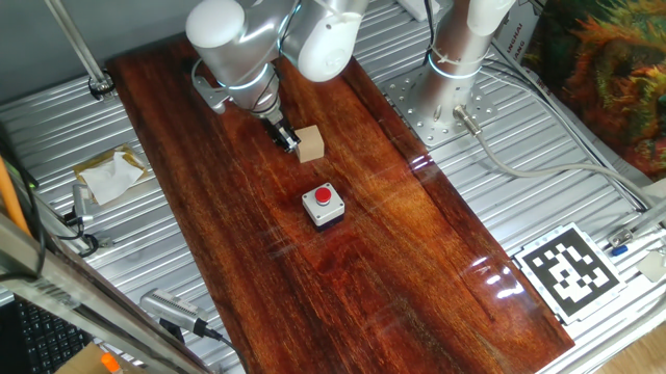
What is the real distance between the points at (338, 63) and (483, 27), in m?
0.368
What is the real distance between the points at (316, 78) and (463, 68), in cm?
43.7
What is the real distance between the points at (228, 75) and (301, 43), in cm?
15.1
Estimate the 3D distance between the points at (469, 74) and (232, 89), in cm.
54.2
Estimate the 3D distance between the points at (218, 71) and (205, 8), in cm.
11.5
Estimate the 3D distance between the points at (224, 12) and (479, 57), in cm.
58.2
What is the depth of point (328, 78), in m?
0.779
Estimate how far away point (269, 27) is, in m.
0.752
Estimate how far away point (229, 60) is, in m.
0.775
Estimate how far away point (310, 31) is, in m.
0.720
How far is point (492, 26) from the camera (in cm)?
96.8
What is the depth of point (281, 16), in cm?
74.8
